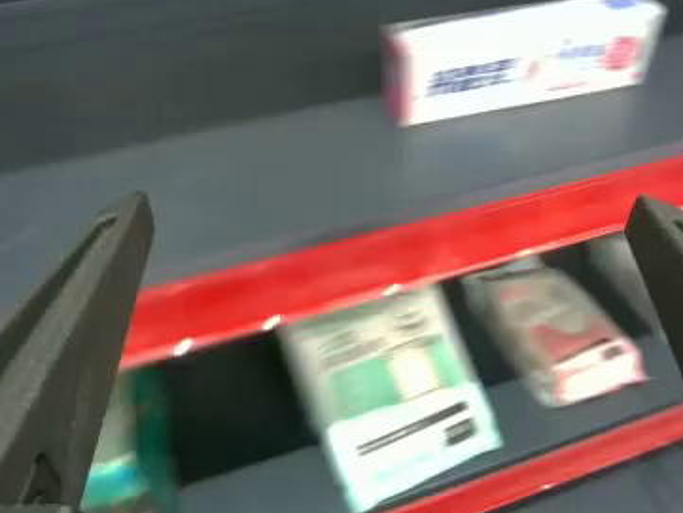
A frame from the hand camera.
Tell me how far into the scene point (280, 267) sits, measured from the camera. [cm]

34.8 centimetres

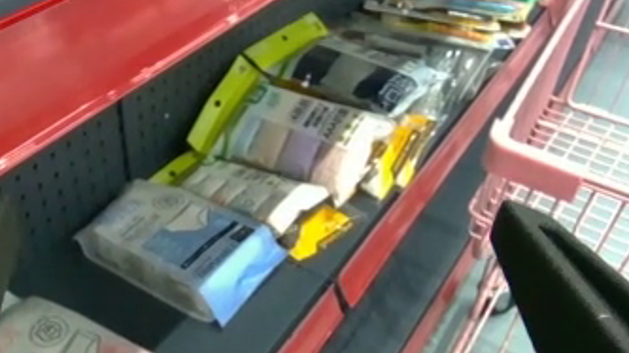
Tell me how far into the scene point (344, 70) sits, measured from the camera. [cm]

84.0 centimetres

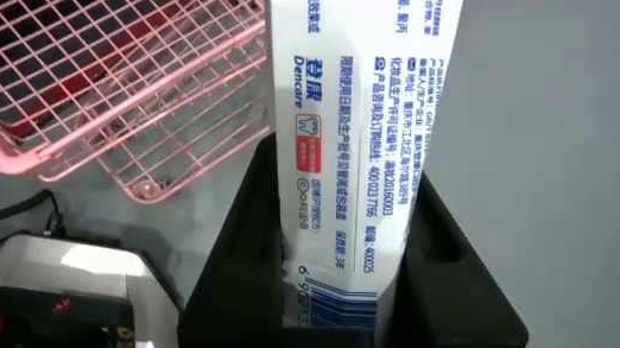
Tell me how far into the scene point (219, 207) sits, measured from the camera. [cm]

101.2 centimetres

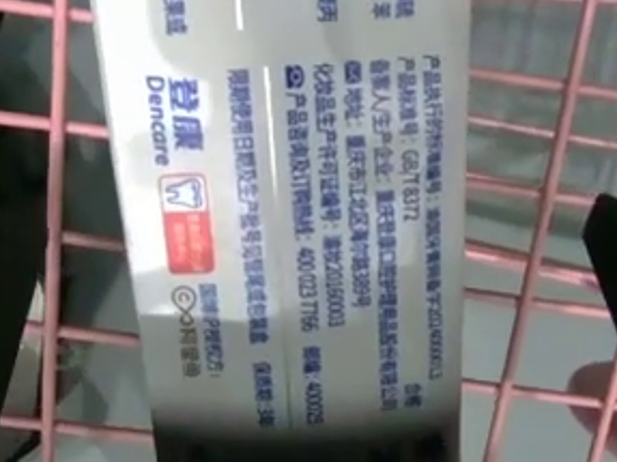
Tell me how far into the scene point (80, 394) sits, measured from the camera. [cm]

80.1 centimetres

